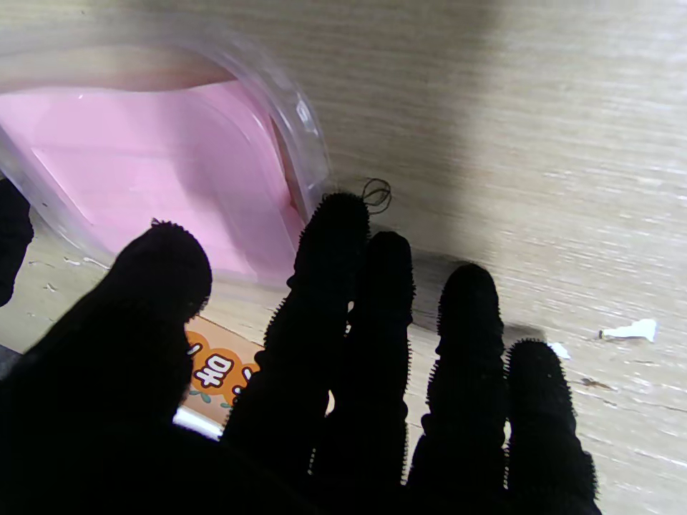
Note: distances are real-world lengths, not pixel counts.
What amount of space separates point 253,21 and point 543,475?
0.126 m

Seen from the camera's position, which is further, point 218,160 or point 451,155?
point 218,160

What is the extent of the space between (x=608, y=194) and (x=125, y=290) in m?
0.104

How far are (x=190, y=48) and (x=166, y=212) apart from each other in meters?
0.073

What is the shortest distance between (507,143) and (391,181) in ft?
0.099

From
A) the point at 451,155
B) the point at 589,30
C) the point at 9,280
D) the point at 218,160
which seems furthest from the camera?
the point at 9,280

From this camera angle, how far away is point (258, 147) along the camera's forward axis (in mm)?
115

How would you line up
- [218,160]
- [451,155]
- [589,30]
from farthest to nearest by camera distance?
[218,160], [451,155], [589,30]

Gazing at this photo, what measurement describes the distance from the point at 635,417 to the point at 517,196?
10.6 cm

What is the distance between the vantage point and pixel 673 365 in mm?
123

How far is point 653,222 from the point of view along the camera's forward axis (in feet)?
0.308

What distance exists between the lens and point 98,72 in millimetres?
116

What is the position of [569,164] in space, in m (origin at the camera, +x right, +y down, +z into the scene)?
(0.050, -0.021, 0.091)

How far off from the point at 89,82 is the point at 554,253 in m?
0.149

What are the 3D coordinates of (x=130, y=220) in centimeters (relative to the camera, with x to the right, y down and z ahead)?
(-9.5, -1.7, 16.9)

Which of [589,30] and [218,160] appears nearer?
[589,30]

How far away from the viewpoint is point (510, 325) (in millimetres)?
134

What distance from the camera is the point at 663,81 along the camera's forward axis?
75mm

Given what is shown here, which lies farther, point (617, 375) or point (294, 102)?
point (617, 375)

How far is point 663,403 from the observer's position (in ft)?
0.445

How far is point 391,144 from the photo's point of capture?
0.333 feet

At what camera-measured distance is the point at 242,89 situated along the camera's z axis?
103 millimetres

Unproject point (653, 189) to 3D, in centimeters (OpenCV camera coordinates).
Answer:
(6.7, -1.5, 8.9)
